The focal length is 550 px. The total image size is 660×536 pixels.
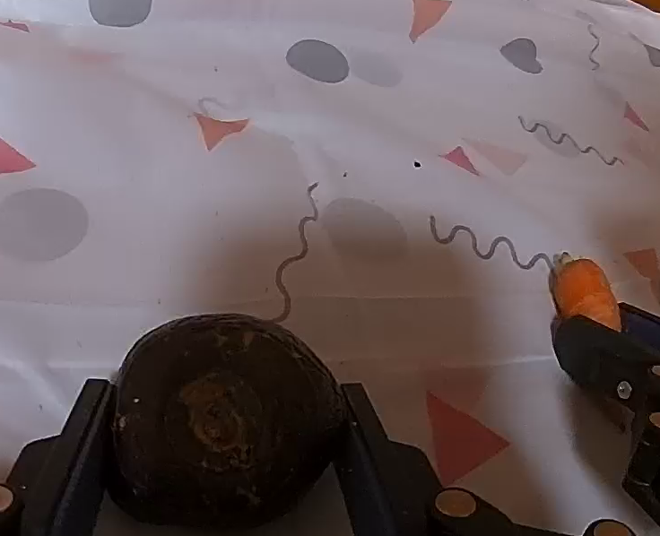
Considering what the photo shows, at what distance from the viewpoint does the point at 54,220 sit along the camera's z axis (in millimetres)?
146

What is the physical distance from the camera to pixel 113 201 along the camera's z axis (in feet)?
0.518

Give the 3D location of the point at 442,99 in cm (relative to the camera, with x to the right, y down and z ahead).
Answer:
(5.7, -8.0, 25.5)

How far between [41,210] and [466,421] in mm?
135

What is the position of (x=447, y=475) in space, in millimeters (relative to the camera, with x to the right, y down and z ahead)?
(30, 50, 127)

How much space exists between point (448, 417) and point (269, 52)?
182mm

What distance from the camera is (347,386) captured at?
0.117m

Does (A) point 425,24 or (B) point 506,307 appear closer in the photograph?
(B) point 506,307

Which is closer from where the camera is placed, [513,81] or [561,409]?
[561,409]

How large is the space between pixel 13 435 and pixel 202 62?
0.177 meters

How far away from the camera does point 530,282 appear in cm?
18.2

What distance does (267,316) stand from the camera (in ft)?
0.474

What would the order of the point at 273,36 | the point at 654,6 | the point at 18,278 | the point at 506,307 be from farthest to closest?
the point at 654,6 > the point at 273,36 > the point at 506,307 > the point at 18,278

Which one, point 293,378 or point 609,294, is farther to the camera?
point 609,294

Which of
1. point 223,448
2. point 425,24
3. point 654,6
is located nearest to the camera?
point 223,448

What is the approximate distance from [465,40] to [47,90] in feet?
0.730

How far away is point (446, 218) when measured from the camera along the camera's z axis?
0.637 ft

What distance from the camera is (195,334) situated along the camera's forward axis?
0.347 feet

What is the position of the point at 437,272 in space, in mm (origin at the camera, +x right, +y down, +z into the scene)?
(34, 1, 174)

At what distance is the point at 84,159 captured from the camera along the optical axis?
0.545 feet

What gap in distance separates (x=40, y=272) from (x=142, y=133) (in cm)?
7.2

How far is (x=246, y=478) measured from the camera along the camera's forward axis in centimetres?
9.4

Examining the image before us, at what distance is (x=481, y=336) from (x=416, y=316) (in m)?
0.022
